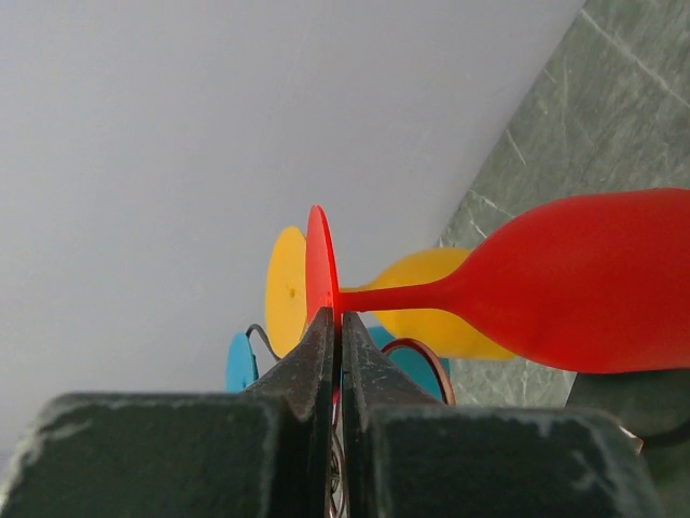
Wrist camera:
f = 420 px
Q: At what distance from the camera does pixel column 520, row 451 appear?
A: 3.2 centimetres
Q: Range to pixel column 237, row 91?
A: 42.7 centimetres
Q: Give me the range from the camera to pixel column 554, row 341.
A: 16.1 centimetres
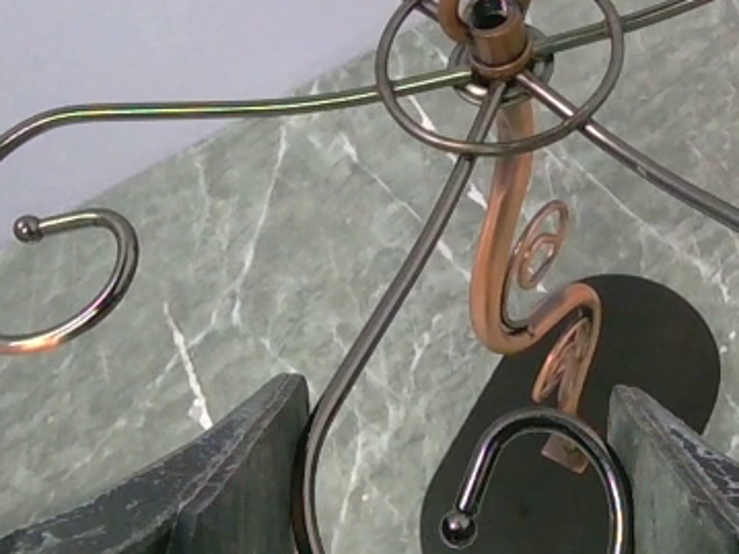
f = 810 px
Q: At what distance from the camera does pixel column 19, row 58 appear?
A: 53.0 centimetres
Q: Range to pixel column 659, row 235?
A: 49.5 centimetres
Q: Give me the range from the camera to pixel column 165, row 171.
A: 63.0 centimetres
